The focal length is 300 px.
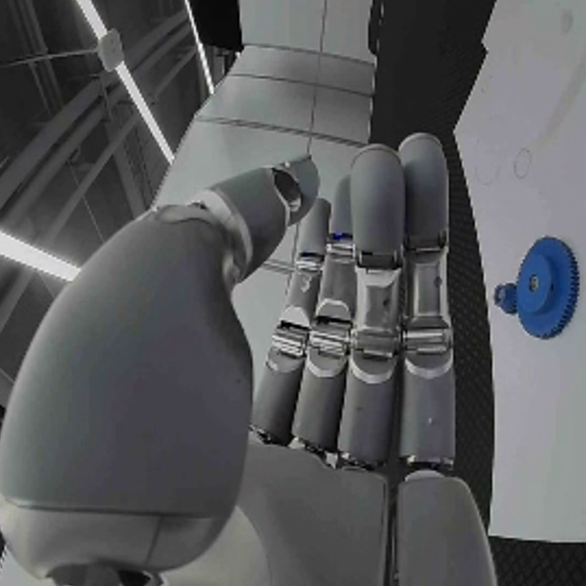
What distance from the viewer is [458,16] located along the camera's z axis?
0.348 m

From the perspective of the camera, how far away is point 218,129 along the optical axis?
6.086 ft

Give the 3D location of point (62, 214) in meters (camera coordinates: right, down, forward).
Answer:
(-1.648, -0.446, 1.661)

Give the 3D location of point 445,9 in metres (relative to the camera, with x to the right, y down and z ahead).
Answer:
(0.284, -0.377, 0.394)

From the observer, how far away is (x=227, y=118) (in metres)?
1.915

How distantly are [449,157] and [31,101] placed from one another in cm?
290.2

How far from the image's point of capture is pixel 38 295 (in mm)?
1748

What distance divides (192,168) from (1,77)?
1.835m

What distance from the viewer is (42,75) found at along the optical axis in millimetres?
1603

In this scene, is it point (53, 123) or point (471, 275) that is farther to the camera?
point (53, 123)

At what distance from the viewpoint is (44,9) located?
4.865 feet

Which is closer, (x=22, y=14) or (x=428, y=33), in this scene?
(x=428, y=33)

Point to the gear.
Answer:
[534,275]

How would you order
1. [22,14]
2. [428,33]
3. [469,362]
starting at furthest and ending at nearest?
[22,14] → [428,33] → [469,362]

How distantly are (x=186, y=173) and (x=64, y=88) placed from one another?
1524 millimetres

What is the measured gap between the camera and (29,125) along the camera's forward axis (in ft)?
5.319

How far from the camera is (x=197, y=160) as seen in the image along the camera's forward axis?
1.721m

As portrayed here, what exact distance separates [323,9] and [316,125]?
0.628 metres
